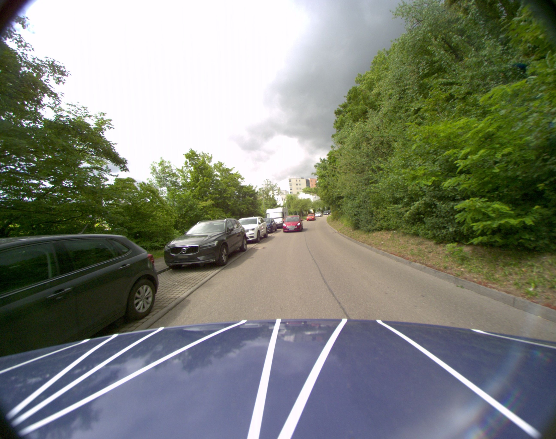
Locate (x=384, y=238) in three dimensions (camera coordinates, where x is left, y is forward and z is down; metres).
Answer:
(-4.66, 8.62, 0.76)

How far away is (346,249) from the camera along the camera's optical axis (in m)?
9.23

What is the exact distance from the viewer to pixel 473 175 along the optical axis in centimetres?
389

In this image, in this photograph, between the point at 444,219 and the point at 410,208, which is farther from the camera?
the point at 410,208

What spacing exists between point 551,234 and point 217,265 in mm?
7335

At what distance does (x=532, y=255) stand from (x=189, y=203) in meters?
18.1

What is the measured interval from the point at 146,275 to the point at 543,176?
285 inches

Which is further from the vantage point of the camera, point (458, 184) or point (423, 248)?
point (423, 248)

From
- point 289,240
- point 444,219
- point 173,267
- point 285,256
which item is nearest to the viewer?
point 444,219

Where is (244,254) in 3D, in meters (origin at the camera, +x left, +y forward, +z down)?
(1.66, 9.27, 1.56)

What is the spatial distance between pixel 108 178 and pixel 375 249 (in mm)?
14544

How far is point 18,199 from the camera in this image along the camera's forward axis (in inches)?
375

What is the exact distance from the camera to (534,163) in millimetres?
3055

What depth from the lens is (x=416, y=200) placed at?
20.9 feet

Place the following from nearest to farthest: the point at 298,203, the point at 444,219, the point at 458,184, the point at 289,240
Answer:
the point at 458,184 → the point at 444,219 → the point at 289,240 → the point at 298,203

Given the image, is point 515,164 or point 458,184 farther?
point 458,184

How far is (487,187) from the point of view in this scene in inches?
146

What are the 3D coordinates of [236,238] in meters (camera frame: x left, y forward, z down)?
(1.81, 8.38, 0.70)

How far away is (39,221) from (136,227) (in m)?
3.88

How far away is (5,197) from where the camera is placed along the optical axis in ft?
31.4

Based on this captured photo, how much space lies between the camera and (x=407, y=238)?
23.9 ft

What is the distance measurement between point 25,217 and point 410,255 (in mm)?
13635

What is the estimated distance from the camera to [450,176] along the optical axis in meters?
4.97
